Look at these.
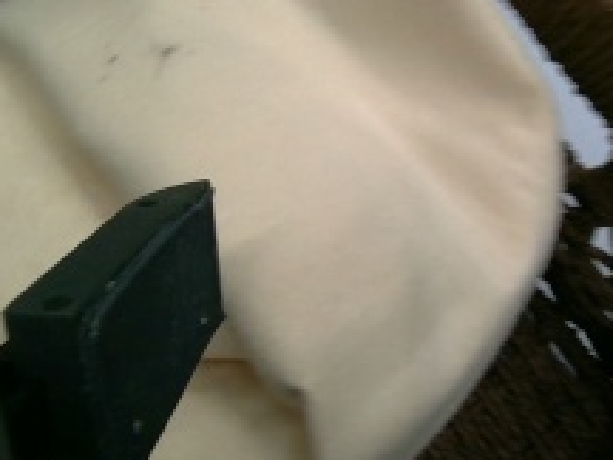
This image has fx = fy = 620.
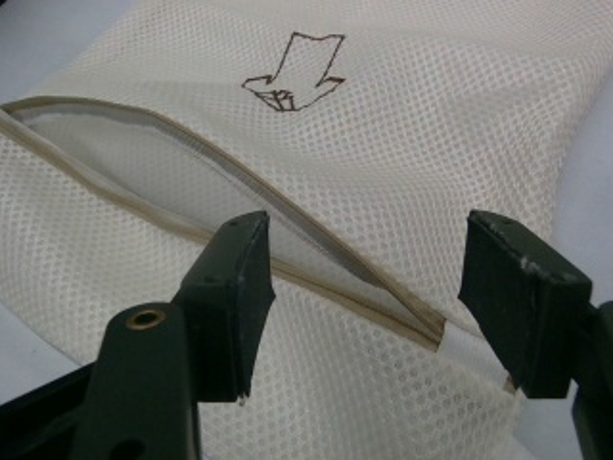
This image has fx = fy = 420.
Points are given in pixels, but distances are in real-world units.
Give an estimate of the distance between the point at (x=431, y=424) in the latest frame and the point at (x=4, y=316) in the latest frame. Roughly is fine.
About 7 inches, straight-line.
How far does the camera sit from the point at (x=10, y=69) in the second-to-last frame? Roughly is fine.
The camera is 9 inches from the point at (x=10, y=69) in the second-to-last frame.
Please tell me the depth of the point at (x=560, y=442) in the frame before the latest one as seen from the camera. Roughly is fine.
Depth: 8 inches.
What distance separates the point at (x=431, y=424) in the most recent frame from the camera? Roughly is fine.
Its depth is about 5 inches.
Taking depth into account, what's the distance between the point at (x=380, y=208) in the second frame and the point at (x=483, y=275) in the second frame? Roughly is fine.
Around 3 inches.
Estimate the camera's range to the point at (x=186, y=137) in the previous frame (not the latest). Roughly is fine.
It's about 8 inches away.
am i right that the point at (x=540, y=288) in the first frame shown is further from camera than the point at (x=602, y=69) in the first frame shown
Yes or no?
Yes
